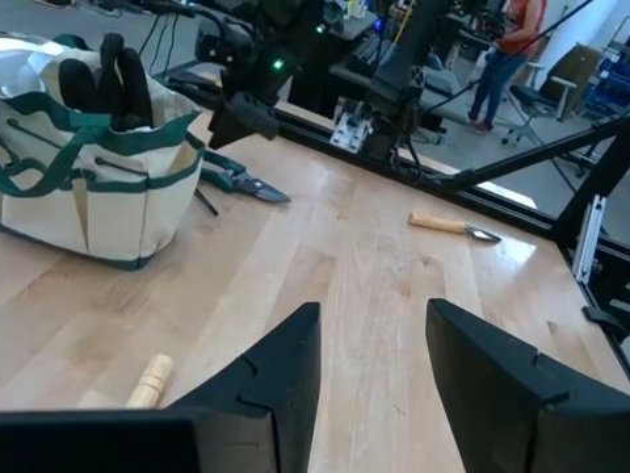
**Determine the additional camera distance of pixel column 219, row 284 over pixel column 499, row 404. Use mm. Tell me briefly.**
By about 342 mm.

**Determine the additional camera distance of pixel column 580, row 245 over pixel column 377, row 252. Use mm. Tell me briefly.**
By about 144 mm.

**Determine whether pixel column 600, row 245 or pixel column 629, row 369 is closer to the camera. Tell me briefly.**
Pixel column 629, row 369 is closer to the camera.

